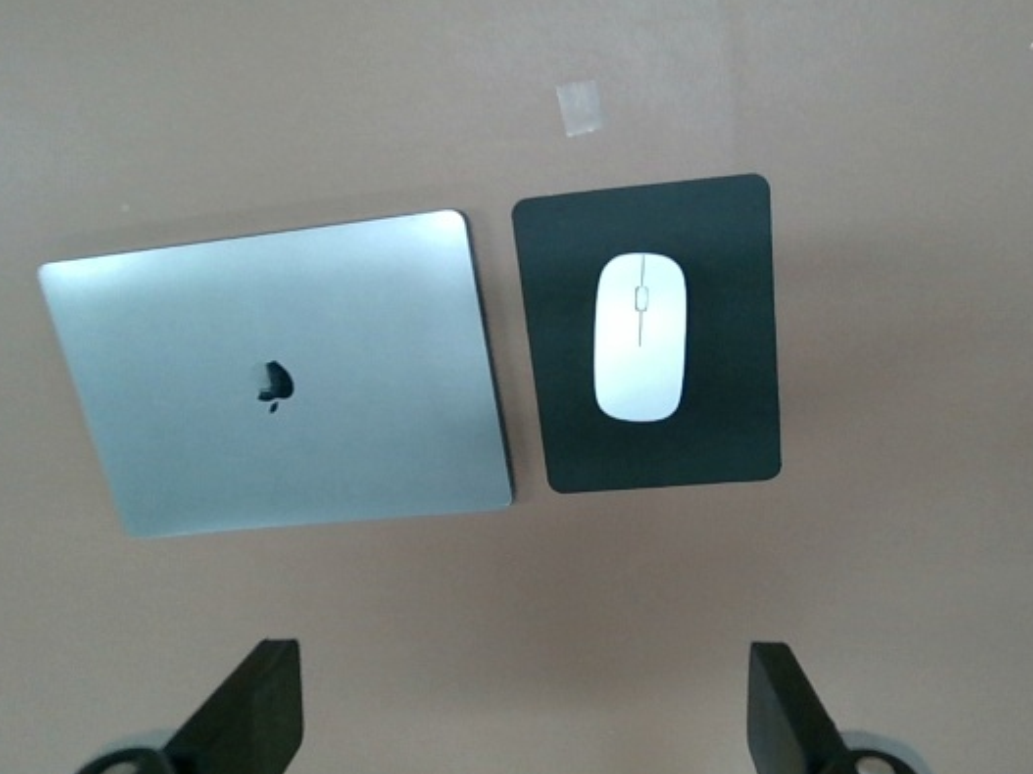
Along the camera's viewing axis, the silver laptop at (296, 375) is 52 cm out.
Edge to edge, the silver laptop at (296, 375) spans 21 cm.
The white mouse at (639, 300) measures 6 cm across.
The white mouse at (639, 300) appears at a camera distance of 49 cm.
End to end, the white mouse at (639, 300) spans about 11 cm.
